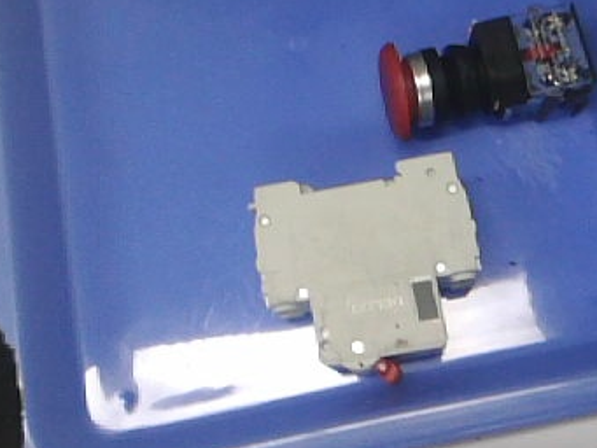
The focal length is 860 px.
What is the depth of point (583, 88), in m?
0.32
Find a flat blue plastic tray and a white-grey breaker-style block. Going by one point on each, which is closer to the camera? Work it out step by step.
Flat blue plastic tray: pixel (44, 237), depth: about 33.7 cm
White-grey breaker-style block: pixel (368, 258), depth: about 29.7 cm
Compare the depths: 29.7 < 33.7
Closer to the camera: white-grey breaker-style block
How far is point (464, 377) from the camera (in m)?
0.31
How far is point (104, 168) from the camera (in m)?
0.35
